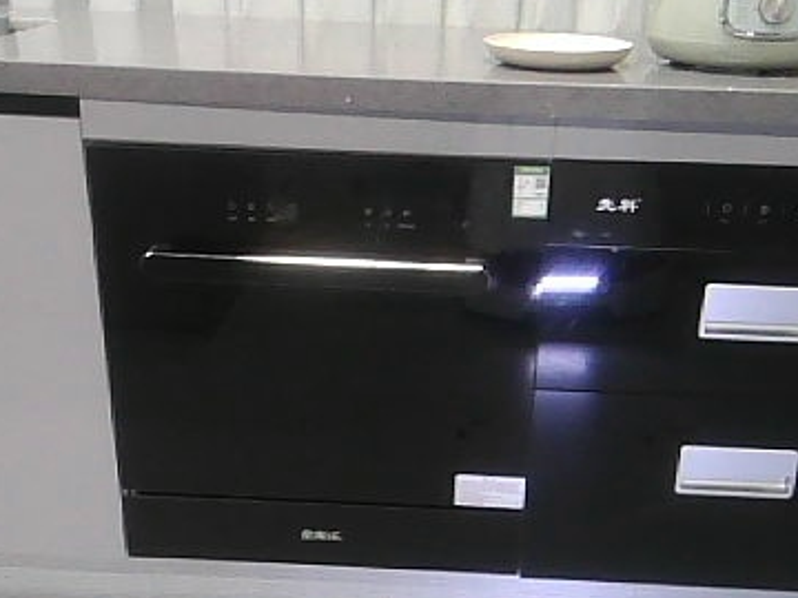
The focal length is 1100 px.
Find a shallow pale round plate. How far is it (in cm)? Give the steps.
Pixel: (568, 52)
Edges: (488, 48), (625, 54)
Apparent size = √((625 - 488)² + (54 - 48)²) = 137 px
Real size ≈ 17.2 cm
Distance = focal length × real size / apparent size = 1100 × 17.2 / 137 = 138.1 cm
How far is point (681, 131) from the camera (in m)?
1.327
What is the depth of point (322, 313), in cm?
144.5
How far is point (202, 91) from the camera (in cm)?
132.9
